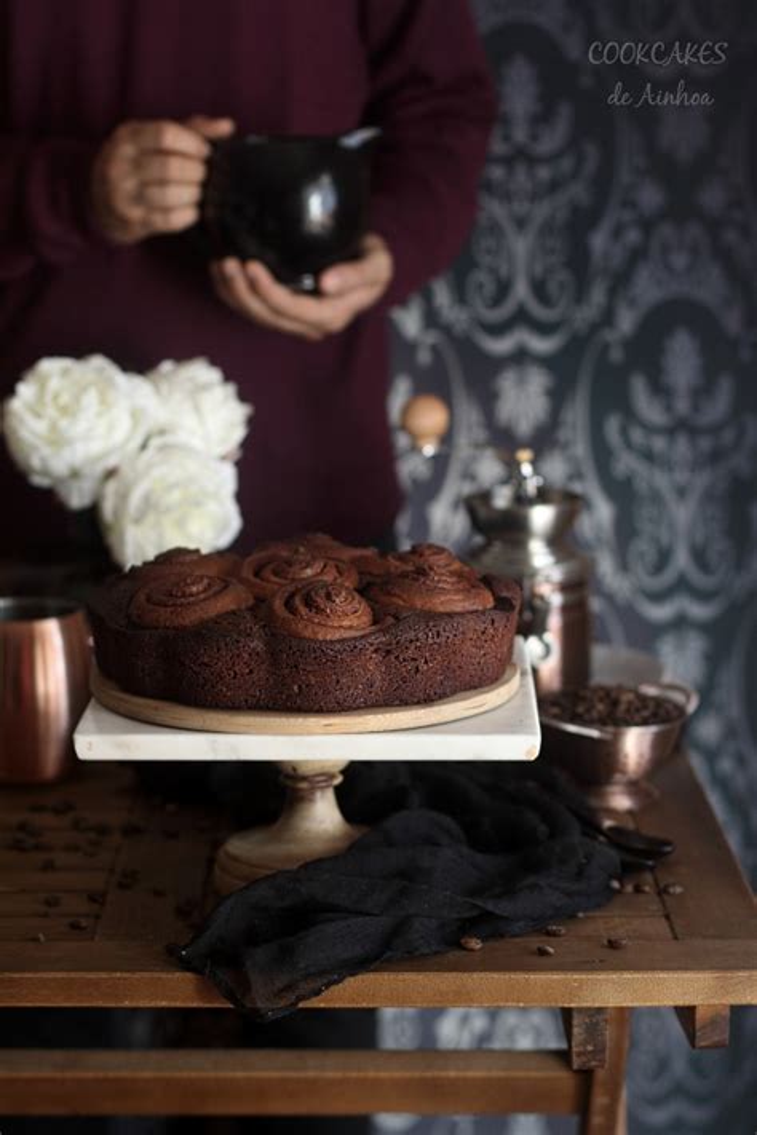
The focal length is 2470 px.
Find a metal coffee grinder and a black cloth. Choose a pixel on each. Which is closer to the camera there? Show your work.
Metal coffee grinder: pixel (527, 551), depth ≈ 172.4 cm
Black cloth: pixel (408, 881), depth ≈ 140.4 cm
Comparison: 140.4 < 172.4
Closer to the camera: black cloth
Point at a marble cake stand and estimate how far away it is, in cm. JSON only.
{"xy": [313, 757], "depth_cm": 136.7}
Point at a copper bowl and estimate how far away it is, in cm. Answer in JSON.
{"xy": [618, 751], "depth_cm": 158.7}
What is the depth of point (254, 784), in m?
1.585
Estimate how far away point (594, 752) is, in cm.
159.0
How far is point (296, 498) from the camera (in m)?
2.056
